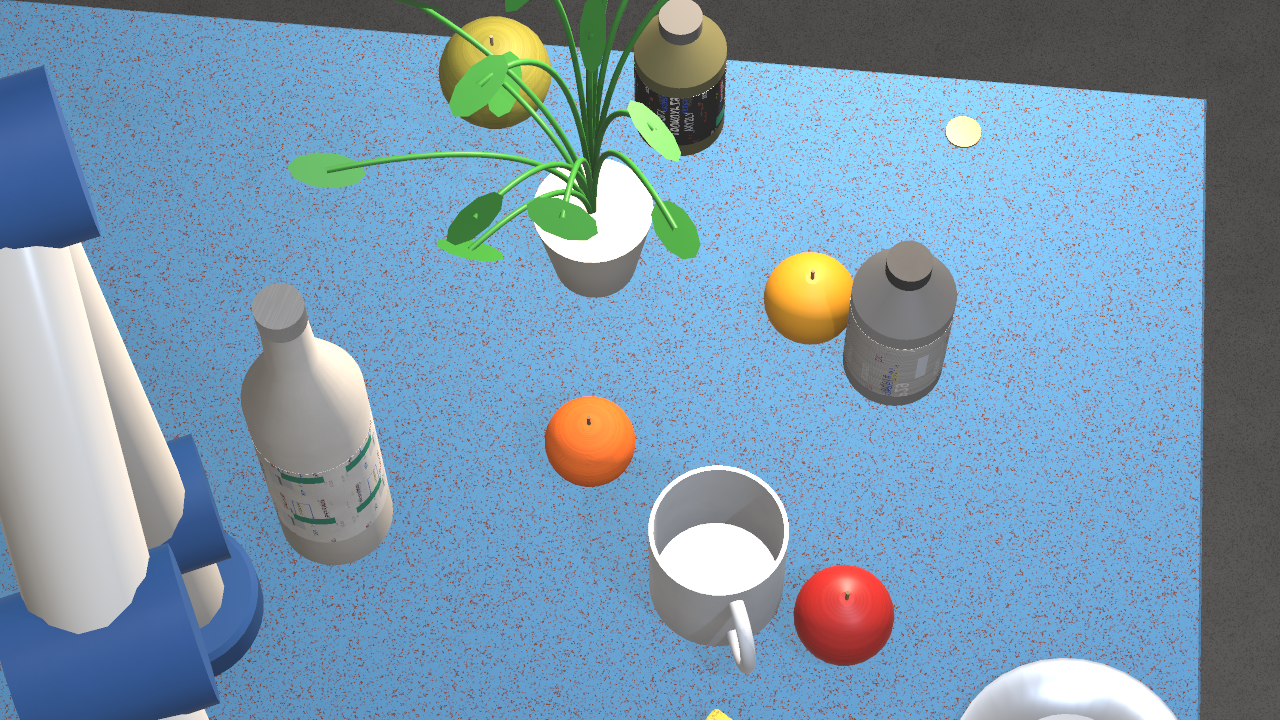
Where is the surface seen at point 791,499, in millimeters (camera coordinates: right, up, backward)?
(102, -94, -1782)

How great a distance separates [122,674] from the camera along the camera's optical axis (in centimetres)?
120.8

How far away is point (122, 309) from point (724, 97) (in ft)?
1.47

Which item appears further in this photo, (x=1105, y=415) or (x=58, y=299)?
(x=1105, y=415)

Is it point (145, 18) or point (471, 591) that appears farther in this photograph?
point (145, 18)

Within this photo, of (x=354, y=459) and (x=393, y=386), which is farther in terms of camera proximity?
(x=393, y=386)

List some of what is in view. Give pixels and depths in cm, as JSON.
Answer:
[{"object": "coin", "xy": [963, 132], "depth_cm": 190.7}]

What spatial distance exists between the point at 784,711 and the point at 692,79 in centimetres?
43.7

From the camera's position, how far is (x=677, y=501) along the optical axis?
5.628 ft

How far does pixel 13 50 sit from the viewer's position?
194.7 centimetres

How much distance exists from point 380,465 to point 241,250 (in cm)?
25.0

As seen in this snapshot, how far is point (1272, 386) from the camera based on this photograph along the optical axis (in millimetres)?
2803

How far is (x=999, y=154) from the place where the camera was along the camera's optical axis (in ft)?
6.24

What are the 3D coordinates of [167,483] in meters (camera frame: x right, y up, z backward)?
(-0.271, -0.071, -1.517)

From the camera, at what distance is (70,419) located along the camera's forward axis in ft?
3.87

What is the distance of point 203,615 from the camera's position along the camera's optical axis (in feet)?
5.56

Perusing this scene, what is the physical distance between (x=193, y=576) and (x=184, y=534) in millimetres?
75

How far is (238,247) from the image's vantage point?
1872 mm
